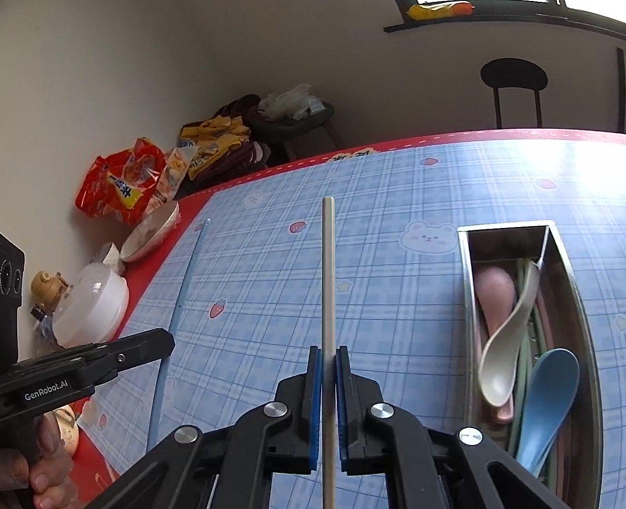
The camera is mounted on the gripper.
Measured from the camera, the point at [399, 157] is 44.6 cm away.
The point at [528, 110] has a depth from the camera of 81.4 cm.
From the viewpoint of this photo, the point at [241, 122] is 98.2 cm away.
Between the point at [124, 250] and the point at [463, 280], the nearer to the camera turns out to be the point at [463, 280].
